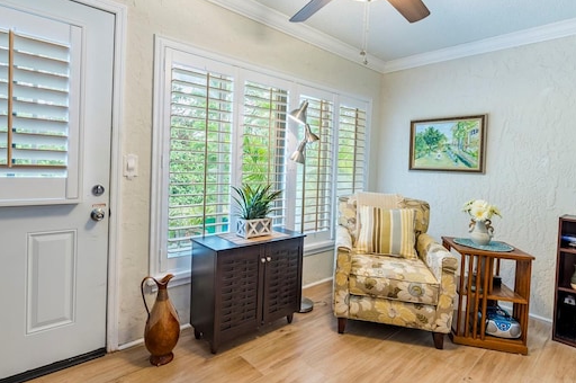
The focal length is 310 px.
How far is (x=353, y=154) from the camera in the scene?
11.7ft

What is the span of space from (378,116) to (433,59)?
83 cm

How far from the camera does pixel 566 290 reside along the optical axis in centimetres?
248

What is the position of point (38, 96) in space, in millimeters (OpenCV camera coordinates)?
(-1320, -503, 1543)

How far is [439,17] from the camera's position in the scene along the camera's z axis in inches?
103

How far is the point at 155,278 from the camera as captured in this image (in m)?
2.06

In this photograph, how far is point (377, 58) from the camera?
3637 mm

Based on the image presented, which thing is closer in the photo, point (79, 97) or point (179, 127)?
point (79, 97)

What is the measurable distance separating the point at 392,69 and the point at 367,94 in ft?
1.50

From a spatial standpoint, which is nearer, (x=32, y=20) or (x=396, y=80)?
(x=32, y=20)

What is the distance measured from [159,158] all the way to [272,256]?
3.40 ft

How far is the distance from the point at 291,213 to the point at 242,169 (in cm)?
73

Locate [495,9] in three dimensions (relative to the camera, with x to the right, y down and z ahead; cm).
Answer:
(161, -142, 248)

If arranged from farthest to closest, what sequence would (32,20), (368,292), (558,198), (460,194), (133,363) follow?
(460,194)
(558,198)
(368,292)
(133,363)
(32,20)

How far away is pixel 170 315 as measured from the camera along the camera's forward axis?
1.88 metres

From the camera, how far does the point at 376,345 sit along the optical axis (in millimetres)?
2277

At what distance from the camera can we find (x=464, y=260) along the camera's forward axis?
2.37m

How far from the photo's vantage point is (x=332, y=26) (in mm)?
2822

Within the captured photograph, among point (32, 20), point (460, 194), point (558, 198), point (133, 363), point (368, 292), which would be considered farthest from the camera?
point (460, 194)

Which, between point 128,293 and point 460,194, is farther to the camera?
point 460,194

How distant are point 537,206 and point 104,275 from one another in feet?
11.4

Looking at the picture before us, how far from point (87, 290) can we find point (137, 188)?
66 centimetres

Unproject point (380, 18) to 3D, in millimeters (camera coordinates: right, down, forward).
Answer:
(784, -1479, 2657)
